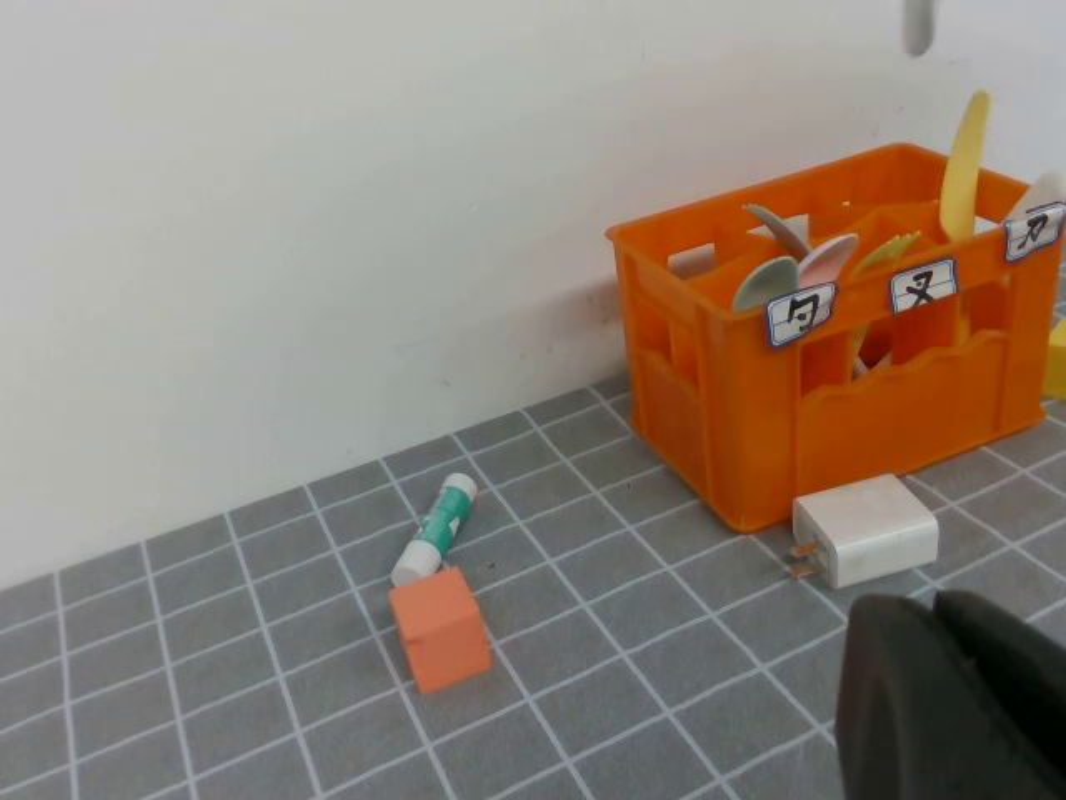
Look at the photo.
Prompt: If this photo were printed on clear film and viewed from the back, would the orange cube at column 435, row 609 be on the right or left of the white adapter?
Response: right

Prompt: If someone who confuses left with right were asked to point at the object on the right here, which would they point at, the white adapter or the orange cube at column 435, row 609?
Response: the orange cube

